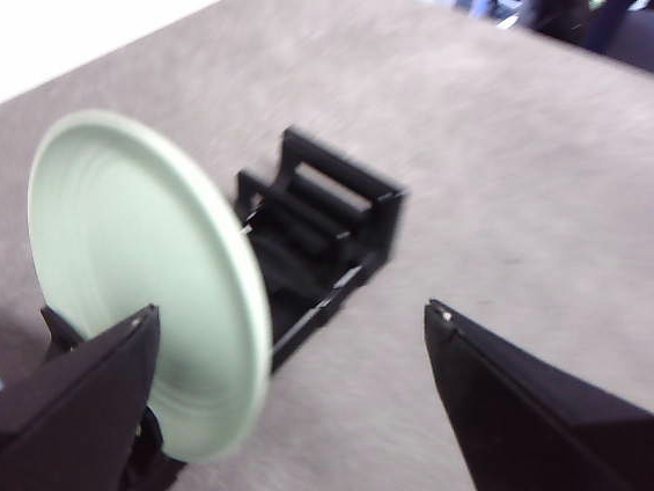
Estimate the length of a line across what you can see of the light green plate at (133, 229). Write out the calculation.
Real size ≈ 19.0 cm
Edges: (45, 136), (260, 408)
Size in pixels = √((260 − 45)² + (408 − 136)²) = 347 px
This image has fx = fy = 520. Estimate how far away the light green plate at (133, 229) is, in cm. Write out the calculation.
Distance from the camera = focal length × real size ÷ size in pixels = 520 × 19.0 ÷ 347 = 28.5 cm
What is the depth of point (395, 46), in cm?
67.7
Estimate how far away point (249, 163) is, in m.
0.526
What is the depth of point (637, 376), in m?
0.371
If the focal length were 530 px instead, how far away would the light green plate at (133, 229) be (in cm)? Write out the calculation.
Distance from the camera = focal length × real size ÷ size in pixels = 530 × 19.0 ÷ 347 = 29.0 cm
